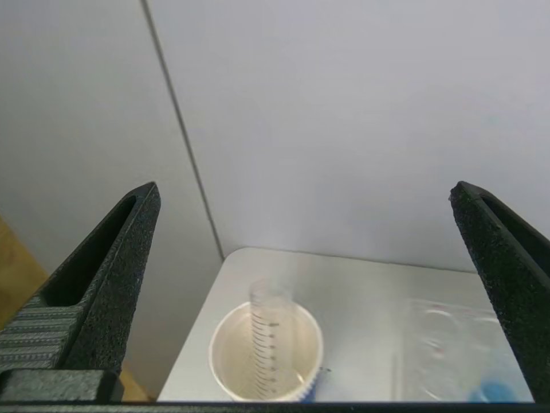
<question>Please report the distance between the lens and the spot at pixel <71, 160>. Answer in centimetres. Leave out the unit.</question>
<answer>47.2</answer>
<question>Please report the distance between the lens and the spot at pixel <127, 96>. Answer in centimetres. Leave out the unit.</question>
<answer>36.7</answer>
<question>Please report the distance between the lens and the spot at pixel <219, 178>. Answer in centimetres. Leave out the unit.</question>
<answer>40.7</answer>
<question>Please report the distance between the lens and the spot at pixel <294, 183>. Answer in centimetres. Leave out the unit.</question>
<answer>38.0</answer>
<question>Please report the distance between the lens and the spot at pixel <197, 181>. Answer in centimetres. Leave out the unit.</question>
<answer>42.2</answer>
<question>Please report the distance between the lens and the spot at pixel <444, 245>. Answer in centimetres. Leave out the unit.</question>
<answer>38.0</answer>
